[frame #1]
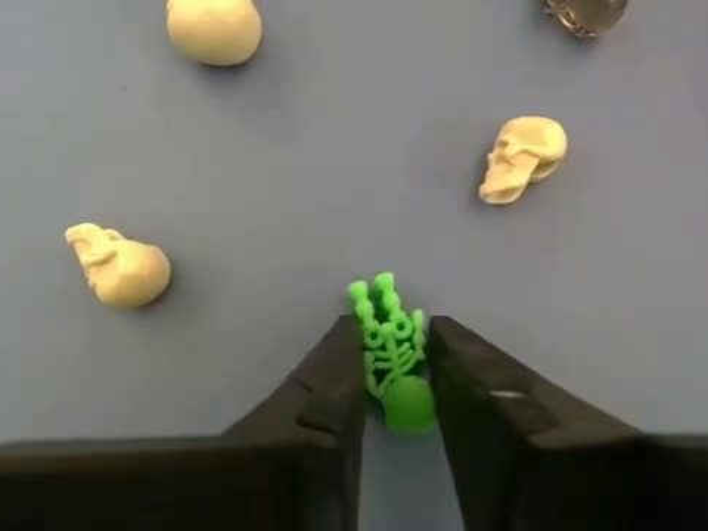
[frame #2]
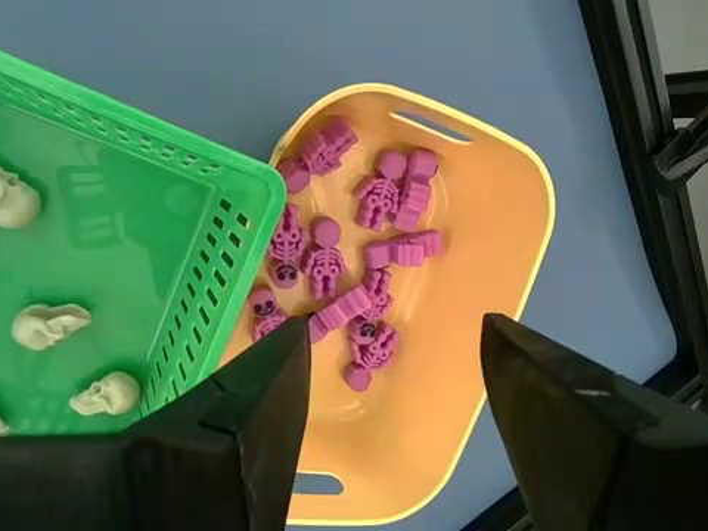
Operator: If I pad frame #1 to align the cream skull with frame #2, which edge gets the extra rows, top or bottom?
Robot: top
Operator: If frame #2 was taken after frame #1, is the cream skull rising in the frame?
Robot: no
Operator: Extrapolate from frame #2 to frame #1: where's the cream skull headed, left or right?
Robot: right
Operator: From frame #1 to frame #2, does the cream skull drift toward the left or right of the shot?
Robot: left
